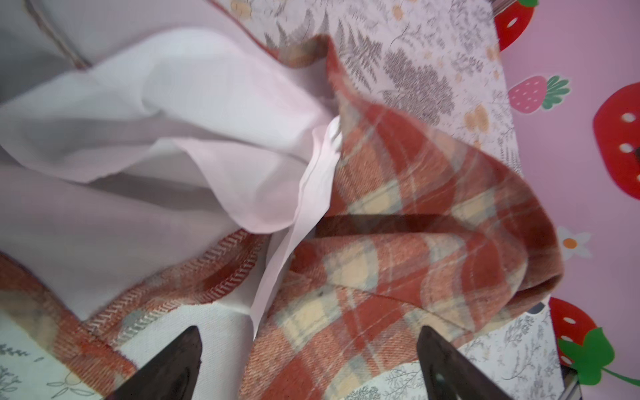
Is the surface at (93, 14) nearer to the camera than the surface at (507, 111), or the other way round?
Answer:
the surface at (93, 14)
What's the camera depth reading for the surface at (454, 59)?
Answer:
approx. 0.355 metres
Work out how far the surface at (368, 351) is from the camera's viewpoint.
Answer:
approx. 0.183 metres
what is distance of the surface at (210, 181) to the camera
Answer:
approx. 0.110 metres
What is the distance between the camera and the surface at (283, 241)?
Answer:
approx. 0.128 metres
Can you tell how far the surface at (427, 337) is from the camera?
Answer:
approx. 0.086 metres
